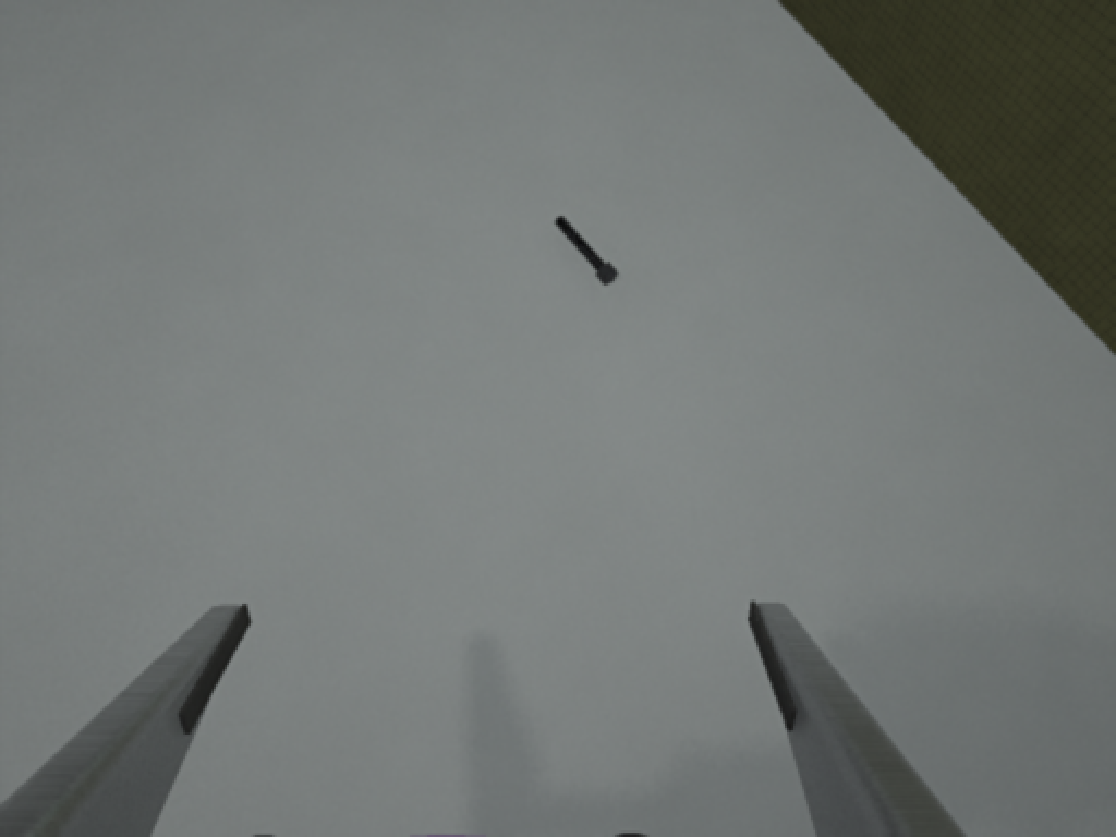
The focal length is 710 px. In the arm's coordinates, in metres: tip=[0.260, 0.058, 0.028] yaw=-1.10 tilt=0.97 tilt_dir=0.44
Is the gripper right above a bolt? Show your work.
Bolt: pixel (602, 269)
Where the gripper would land if lowered vertically: (508, 694)
Offset right in the image ≈ 0.033 m
Offset up in the image ≈ 0.159 m
Image right, in the arm's axes = (cos(yaw), sin(yaw)) = (cos(-1.10), sin(-1.10)) = (0.454, -0.891)
Image up, in the arm's axes = (-sin(yaw), cos(yaw)) = (0.891, 0.454)
Move = offset right * image right + offset up * image up = 0.033 * (0.454, -0.891) + 0.159 * (0.891, 0.454) = (0.157, 0.043) m
New position = tip + move = (0.260, 0.058) + (0.157, 0.043) = (0.417, 0.101) m
Distance to move = sqrt(0.157^2 + 0.043^2) = 0.163 m
Lined up (within 0.02 m)? 0.163 >= 0.02, so no
